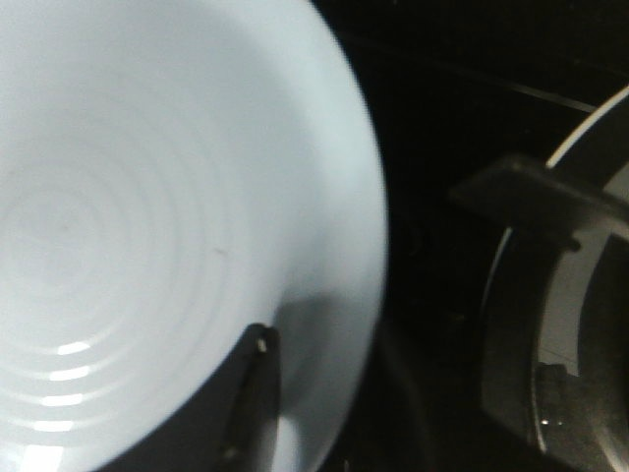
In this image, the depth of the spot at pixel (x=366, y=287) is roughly 0.102 m.
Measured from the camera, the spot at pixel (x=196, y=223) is 0.125 m away.
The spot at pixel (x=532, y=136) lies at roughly 0.126 m from the camera.
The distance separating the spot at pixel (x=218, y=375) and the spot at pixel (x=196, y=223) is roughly 0.048 m.
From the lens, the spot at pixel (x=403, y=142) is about 0.131 m away.
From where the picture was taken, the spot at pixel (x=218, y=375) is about 0.088 m away.
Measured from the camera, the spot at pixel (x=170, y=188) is 0.126 m away.
